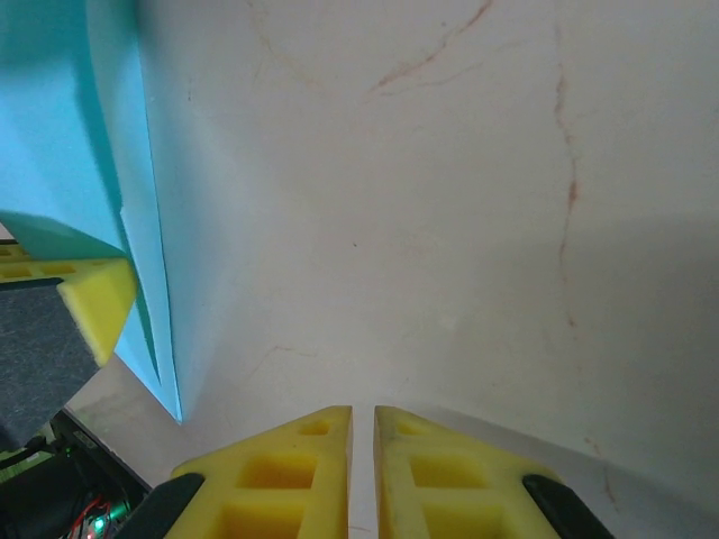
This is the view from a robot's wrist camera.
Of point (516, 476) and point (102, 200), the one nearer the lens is point (516, 476).
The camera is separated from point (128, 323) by 17.8 centimetres.
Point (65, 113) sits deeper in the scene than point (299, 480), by 6.3 centimetres.
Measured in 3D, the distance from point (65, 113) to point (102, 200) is 2.9 centimetres.
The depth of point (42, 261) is 15.5 centimetres.
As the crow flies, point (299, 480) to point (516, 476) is 3.4 centimetres.
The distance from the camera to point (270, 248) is 13.2 centimetres.
